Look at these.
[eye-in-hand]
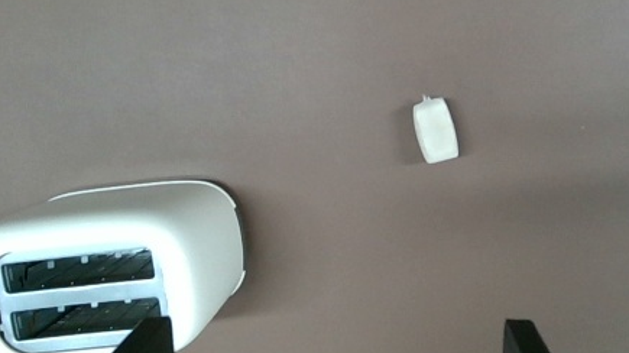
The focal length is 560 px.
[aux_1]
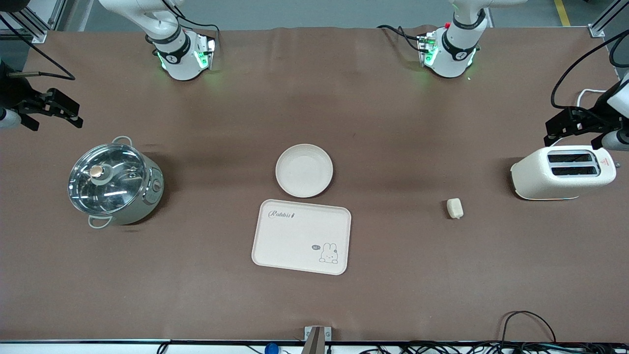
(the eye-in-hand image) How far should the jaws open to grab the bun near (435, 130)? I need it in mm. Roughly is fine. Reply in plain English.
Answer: roughly 40mm
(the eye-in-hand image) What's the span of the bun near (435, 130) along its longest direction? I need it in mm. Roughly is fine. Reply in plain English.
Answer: 69mm or so.
